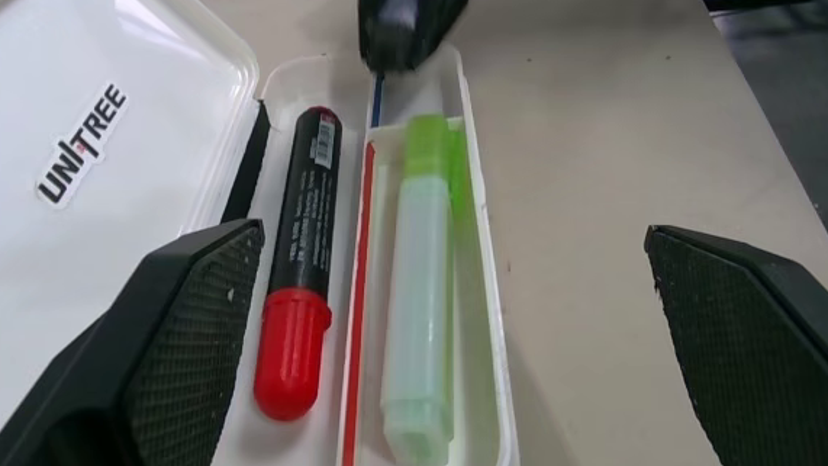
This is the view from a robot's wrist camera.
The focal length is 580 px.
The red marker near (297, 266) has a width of 2 cm.
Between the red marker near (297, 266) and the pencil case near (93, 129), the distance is 8 cm.
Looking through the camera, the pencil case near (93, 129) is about 19 cm away.
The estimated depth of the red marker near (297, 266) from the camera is 18 cm.
